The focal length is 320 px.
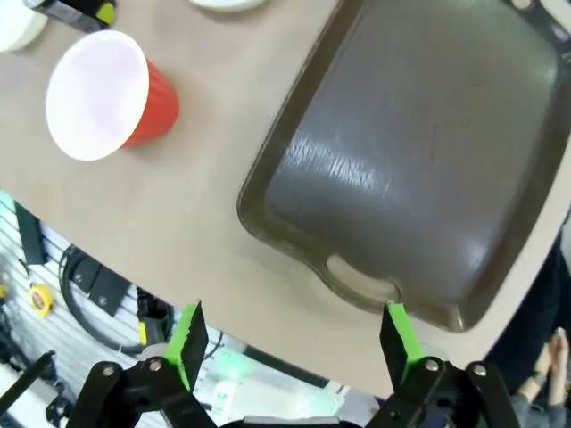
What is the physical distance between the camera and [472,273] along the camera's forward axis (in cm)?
31.8

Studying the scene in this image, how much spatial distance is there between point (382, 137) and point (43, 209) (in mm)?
410

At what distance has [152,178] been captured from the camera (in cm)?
31.5

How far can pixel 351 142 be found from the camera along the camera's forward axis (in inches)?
11.64

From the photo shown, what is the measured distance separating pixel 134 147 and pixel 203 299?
0.180 meters

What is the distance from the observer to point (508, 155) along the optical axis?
0.948ft

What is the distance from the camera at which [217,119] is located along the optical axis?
301mm

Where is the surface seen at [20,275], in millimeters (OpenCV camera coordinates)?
(-566, 115, 504)

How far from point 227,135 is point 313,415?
48.8cm

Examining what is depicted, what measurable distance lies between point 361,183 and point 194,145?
0.553 feet

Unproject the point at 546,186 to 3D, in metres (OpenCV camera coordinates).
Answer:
(0.279, -0.037, 0.273)

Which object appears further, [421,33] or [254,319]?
[254,319]

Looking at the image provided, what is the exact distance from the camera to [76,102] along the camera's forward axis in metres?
0.204

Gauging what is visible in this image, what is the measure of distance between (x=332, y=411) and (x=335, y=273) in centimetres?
36.2

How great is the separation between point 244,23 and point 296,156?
0.483 feet

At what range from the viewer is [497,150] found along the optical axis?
0.947 feet

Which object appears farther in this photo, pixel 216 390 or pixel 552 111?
pixel 216 390

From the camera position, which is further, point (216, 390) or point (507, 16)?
point (216, 390)

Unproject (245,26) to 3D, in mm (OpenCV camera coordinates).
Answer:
(-44, -194, 280)

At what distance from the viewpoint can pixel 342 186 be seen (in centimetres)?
30.5

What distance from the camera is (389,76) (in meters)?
0.281
